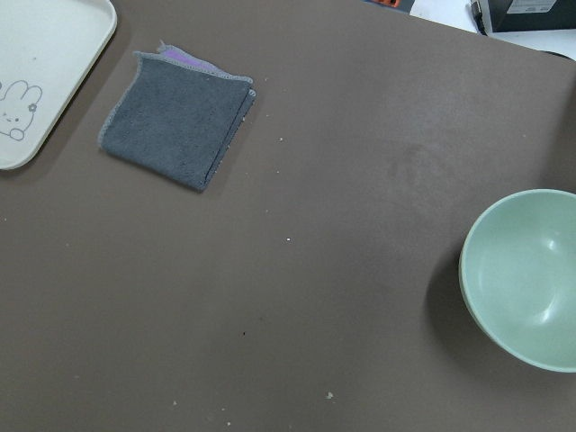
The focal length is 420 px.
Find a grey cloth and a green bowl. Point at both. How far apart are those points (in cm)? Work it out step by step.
Grey cloth: pixel (173, 125), depth ≈ 41.9 cm
Green bowl: pixel (518, 251), depth ≈ 35.6 cm
Gap across the image ≈ 33.6 cm
Depth gap = 41.9 - 35.6 = 6.3 cm
Straight-line distance = sqrt(gap across the image^2 + depth gap^2) = sqrt(33.6^2 + 6.3^2) = 34.2 cm
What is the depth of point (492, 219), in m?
0.33
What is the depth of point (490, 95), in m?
0.41
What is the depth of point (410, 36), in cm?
43.6
